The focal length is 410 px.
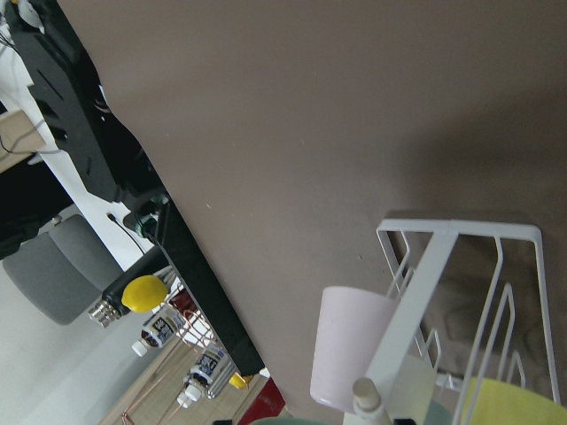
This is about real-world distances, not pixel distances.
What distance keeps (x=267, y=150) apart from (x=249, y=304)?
32.9 cm

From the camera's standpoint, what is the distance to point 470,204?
1.068 feet

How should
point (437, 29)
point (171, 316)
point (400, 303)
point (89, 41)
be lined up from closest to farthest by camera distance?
1. point (437, 29)
2. point (400, 303)
3. point (89, 41)
4. point (171, 316)

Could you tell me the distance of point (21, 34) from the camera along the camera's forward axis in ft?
1.705

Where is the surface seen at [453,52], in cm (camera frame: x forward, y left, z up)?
(26.3, -10.8, 10.4)

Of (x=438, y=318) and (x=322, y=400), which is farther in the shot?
(x=438, y=318)

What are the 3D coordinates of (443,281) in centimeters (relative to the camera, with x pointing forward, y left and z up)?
(39.4, -15.2, -6.3)

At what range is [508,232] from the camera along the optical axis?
1.005 feet

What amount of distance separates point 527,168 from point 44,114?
0.623m

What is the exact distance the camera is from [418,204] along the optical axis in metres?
0.353

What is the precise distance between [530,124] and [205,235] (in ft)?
1.478

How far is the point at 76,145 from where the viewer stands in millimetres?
596

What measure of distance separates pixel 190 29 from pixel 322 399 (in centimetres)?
33.4

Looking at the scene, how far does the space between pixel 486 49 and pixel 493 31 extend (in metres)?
0.011

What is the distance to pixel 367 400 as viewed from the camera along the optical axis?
238 millimetres

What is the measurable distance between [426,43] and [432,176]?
10.4 centimetres

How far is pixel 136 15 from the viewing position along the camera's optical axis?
15.87 inches

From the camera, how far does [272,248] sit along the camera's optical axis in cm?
52.8

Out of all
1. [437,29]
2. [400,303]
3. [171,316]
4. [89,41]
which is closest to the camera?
[437,29]

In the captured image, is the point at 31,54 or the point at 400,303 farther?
the point at 31,54

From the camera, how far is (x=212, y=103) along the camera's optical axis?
422 millimetres

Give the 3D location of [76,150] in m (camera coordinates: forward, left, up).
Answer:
(0.606, 0.305, 0.094)

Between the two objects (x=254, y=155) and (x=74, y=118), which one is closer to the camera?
(x=254, y=155)
